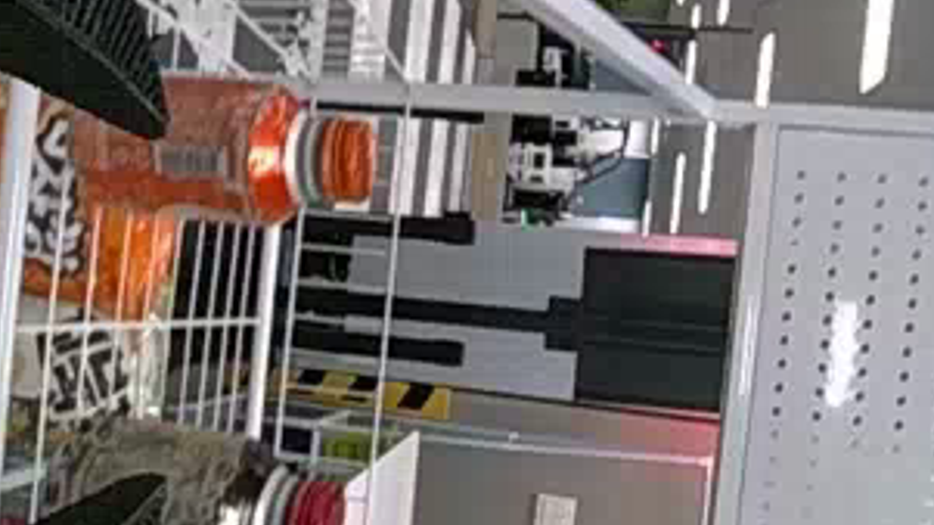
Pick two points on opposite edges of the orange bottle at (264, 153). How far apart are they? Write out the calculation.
Physical size ≈ 13.4 cm
Edges: (75, 130), (373, 167)
Apparent size = √((373 - 75)² + (167 - 130)²) = 300 px
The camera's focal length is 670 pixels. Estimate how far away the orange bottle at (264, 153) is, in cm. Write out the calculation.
Depth = focal length · physical size / apparent size = 670 · 13.4 / 300 = 29.9 cm
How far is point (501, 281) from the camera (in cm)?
220.8
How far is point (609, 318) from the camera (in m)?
1.356
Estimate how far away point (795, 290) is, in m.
0.446
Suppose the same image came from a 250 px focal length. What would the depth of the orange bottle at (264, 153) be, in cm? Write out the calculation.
Depth = focal length · physical size / apparent size = 250 · 13.4 / 300 = 11.2 cm
